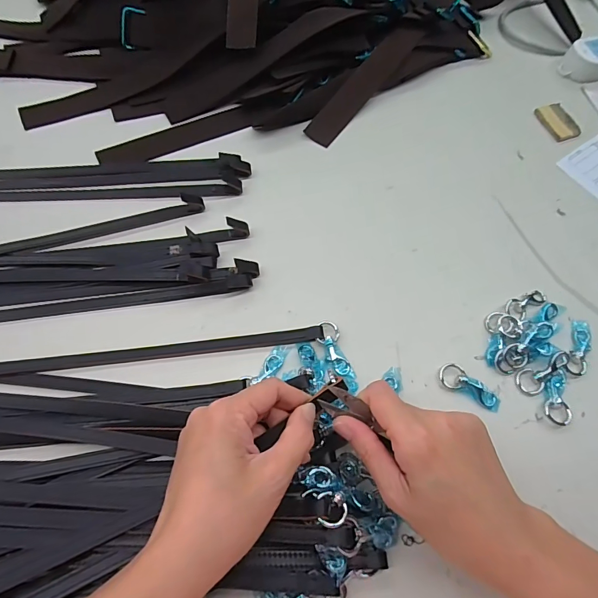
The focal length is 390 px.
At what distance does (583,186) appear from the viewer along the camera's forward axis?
0.452 meters

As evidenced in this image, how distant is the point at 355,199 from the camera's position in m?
0.429

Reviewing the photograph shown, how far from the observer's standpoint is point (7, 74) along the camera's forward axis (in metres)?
0.477

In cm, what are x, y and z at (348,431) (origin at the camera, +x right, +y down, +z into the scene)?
(3.4, 9.0, 26.6)

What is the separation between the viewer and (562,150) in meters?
0.477

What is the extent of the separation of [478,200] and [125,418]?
16.54 inches

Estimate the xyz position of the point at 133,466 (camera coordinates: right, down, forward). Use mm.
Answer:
(-126, 128, 297)

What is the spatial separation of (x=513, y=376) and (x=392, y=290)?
13.0 centimetres

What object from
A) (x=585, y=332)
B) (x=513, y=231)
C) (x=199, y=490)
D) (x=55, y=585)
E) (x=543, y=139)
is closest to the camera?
(x=199, y=490)

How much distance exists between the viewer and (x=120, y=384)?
1.067 ft

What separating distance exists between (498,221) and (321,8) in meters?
0.329

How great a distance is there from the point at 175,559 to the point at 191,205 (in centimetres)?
31.0

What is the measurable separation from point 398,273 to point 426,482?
0.209m

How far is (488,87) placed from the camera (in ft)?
1.734

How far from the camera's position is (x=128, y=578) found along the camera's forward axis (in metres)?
0.204

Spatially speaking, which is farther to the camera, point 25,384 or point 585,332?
point 585,332

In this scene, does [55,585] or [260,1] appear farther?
[260,1]

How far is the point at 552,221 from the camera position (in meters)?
0.429

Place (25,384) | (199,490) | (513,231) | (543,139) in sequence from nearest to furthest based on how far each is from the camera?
(199,490) → (25,384) → (513,231) → (543,139)

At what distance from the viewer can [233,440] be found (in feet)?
0.743

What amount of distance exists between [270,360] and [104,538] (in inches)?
6.60

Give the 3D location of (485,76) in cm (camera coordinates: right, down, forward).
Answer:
(25.7, -30.6, 53.6)
